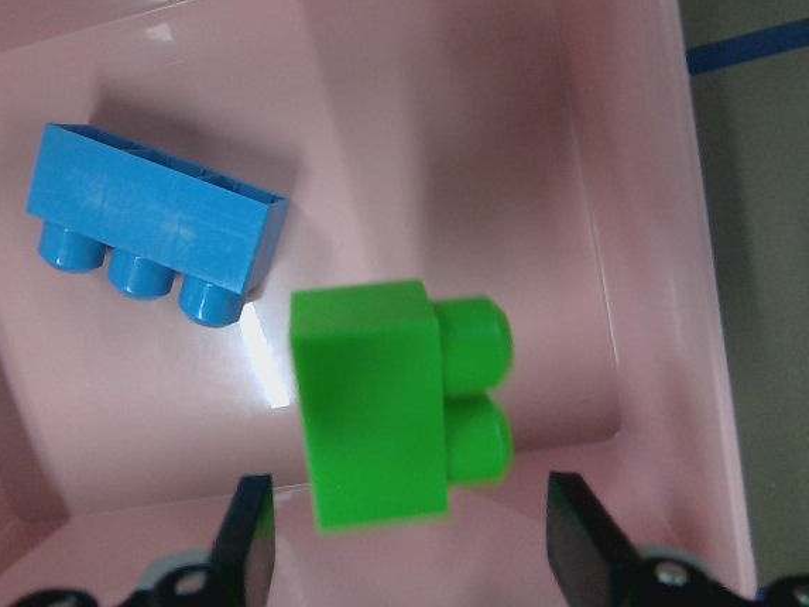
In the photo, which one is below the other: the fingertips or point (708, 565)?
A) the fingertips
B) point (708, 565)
B)
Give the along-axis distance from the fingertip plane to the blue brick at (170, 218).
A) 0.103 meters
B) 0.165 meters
A)
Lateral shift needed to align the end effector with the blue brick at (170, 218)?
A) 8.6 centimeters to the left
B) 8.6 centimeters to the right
A)
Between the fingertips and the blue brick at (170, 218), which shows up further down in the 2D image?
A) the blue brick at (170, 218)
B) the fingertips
B)
